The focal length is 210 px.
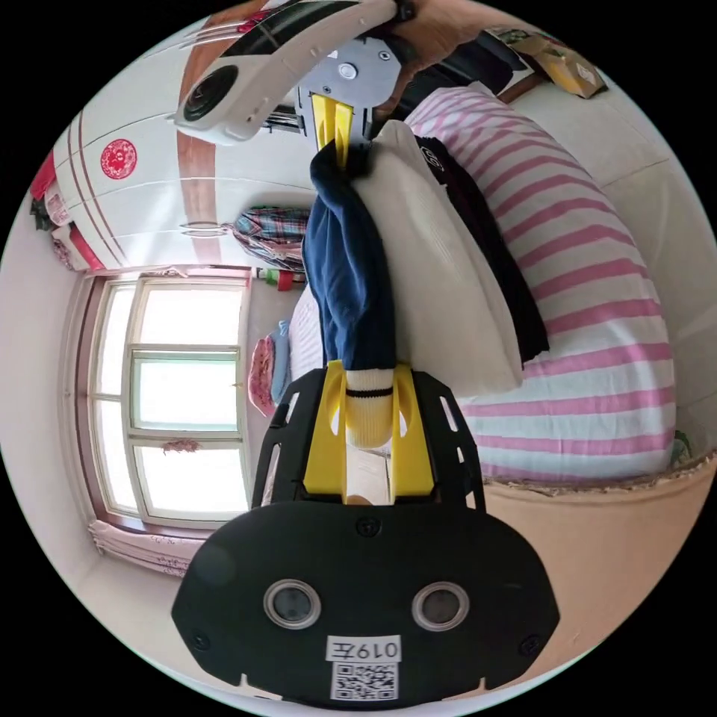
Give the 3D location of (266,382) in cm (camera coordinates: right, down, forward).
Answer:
(-79.1, 15.6, 162.5)

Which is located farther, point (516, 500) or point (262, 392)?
point (262, 392)

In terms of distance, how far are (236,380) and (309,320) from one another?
5.227 feet

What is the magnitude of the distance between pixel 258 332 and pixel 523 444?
242.8 centimetres

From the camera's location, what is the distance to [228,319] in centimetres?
229.2

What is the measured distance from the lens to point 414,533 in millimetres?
44

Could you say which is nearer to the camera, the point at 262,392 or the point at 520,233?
the point at 520,233

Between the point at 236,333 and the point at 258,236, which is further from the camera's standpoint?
the point at 236,333

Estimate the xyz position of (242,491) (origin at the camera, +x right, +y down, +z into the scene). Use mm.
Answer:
(-1378, 1478, 1918)

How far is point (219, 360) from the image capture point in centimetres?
212.5

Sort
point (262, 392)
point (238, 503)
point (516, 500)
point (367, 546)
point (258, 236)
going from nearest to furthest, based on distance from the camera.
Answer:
point (367, 546) → point (516, 500) → point (258, 236) → point (262, 392) → point (238, 503)

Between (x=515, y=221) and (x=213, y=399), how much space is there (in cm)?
269.8

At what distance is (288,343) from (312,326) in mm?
778

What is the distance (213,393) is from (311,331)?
182.4cm

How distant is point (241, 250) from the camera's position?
1593 mm

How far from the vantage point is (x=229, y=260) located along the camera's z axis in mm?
1700

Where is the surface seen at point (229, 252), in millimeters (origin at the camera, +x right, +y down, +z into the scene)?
(-1249, -1044, 1586)

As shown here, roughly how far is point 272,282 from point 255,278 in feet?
0.745

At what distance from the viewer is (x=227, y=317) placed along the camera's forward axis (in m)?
2.295

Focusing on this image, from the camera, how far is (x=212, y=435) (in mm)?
1874

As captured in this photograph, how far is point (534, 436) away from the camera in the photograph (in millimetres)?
171

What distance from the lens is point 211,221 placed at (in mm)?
1174

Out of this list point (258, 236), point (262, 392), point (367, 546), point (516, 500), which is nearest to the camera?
point (367, 546)
